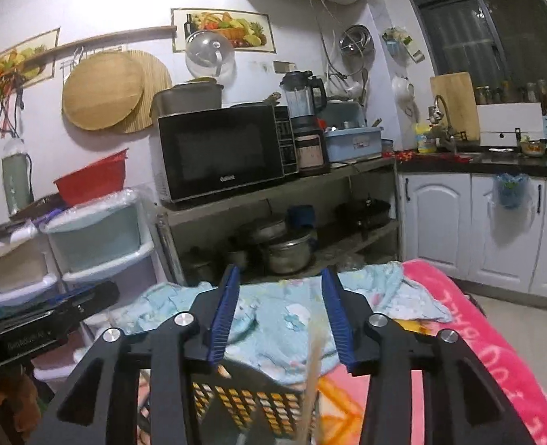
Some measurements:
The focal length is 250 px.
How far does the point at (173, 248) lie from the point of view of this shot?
Roughly 66.9 cm
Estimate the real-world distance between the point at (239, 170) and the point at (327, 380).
Roughly 63.4 cm
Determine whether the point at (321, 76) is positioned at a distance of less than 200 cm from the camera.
Yes
